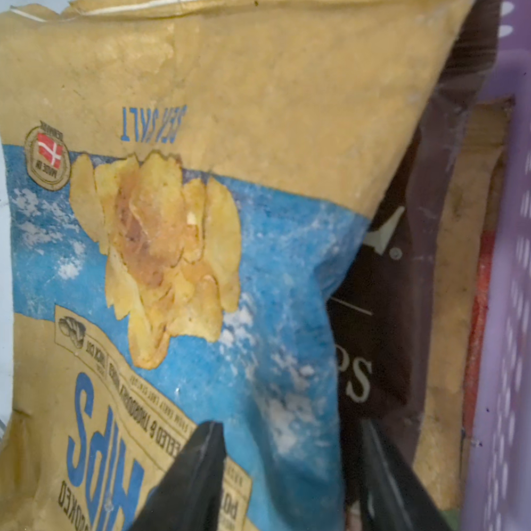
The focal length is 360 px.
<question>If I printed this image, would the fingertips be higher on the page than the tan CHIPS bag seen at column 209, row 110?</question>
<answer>no</answer>
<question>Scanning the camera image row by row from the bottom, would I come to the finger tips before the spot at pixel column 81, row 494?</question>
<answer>no</answer>
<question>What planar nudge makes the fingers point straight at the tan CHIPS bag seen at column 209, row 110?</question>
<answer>26 mm left and 71 mm up</answer>
